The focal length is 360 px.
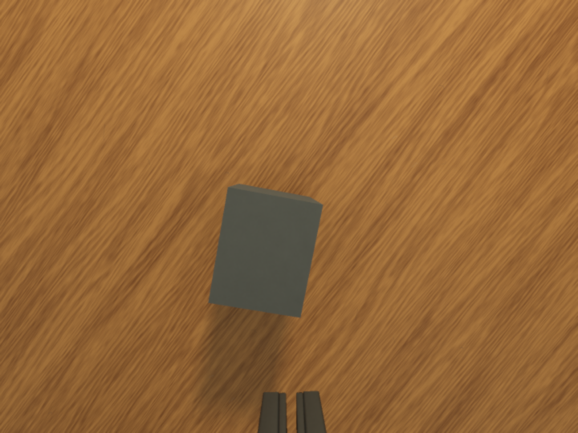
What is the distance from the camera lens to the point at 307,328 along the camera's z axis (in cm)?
25.6

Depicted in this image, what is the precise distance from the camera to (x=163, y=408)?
25.8 centimetres

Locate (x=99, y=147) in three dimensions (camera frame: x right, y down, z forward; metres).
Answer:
(-0.125, -0.046, 0.234)

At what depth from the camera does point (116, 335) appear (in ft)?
0.819

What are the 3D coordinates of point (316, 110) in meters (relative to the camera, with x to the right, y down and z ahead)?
(0.019, -0.071, 0.238)

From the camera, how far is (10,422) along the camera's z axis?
0.831 ft

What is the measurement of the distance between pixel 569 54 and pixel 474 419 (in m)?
0.272

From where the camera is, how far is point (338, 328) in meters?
0.257

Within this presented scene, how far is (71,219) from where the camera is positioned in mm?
239

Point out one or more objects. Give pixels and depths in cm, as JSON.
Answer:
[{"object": "block", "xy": [265, 250], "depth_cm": 18.2}]

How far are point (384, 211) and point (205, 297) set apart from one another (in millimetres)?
139

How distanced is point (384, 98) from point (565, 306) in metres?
0.205

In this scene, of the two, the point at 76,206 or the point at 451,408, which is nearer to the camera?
the point at 76,206

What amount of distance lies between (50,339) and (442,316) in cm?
27.9

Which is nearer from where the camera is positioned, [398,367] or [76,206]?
[76,206]

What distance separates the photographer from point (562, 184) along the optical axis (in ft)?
0.829

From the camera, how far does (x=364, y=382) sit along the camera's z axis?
0.263m
